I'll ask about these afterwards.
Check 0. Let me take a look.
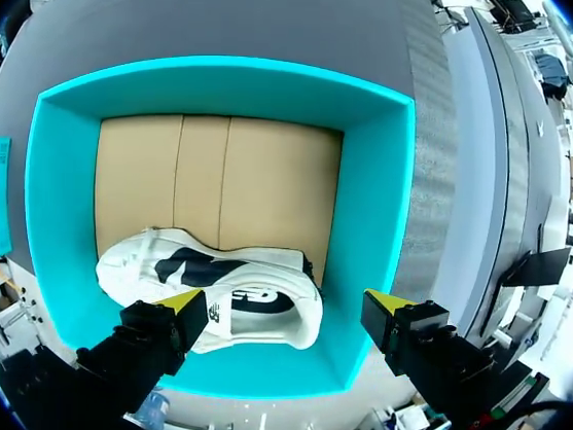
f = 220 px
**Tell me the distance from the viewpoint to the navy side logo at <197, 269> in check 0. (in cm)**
20.1

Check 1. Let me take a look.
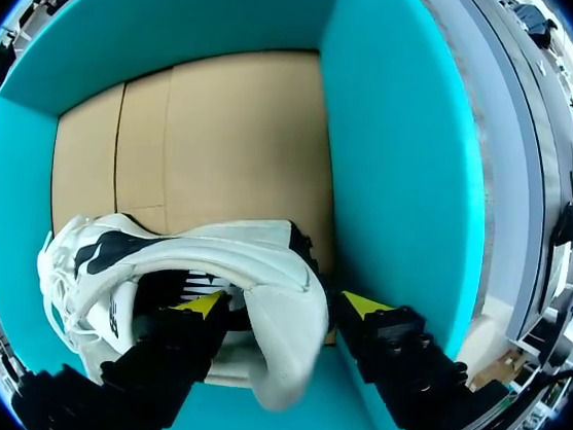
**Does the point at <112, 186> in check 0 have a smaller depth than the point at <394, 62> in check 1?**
no

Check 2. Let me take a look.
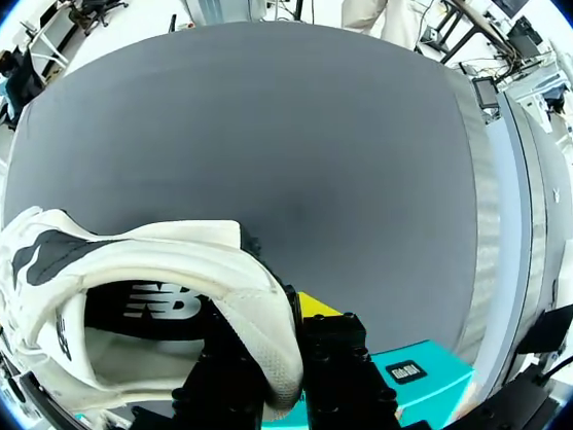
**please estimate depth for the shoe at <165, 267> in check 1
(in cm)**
8.6

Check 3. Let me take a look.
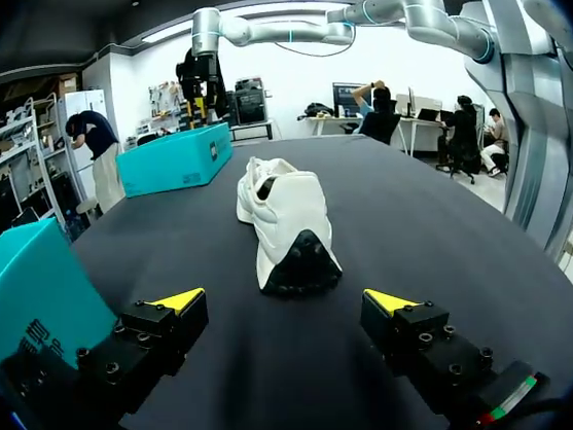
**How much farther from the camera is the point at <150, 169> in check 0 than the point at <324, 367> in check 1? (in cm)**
9.3

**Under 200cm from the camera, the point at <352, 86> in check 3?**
no

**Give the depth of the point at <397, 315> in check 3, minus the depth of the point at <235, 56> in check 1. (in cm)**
-9.1

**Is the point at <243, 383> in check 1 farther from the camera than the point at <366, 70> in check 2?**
no

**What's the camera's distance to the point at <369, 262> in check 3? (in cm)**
24.6

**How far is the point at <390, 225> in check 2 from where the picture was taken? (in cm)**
31.5

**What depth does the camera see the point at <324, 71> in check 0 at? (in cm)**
12.3

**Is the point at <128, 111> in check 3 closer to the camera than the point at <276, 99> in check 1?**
no

